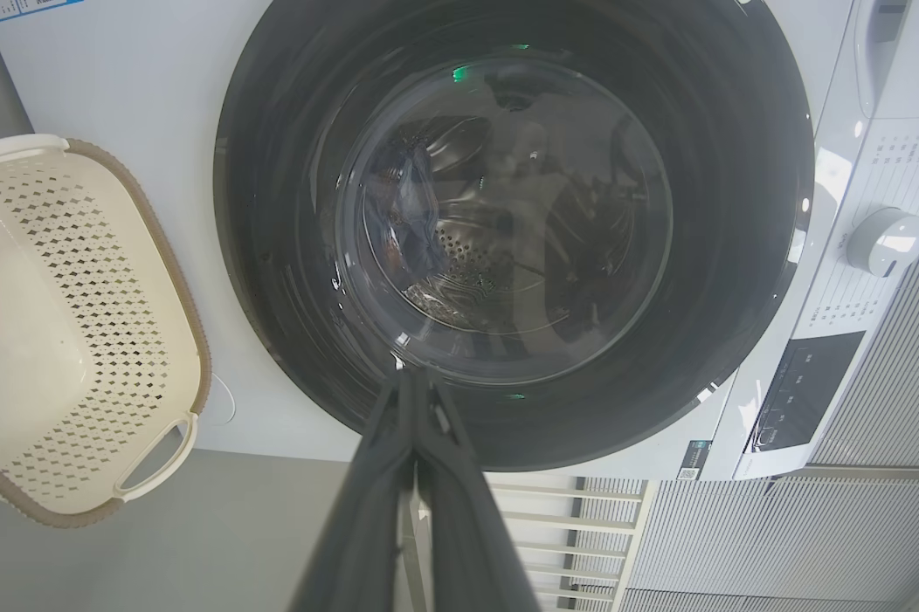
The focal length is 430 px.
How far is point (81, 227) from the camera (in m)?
0.40
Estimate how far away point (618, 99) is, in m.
0.31
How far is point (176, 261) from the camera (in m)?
0.44
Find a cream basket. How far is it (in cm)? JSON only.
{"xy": [39, 354], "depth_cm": 42.7}
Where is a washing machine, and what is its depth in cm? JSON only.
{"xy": [544, 197], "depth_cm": 37.0}
